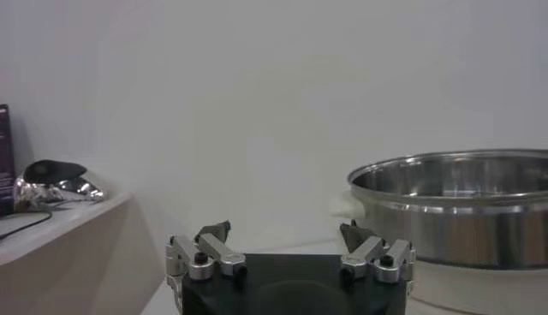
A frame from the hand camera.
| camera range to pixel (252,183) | 689 millimetres |
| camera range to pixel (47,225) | 484 millimetres |
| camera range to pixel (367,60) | 642 millimetres |
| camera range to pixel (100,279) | 733 millimetres |
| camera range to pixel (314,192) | 691 millimetres |
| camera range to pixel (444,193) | 501 millimetres |
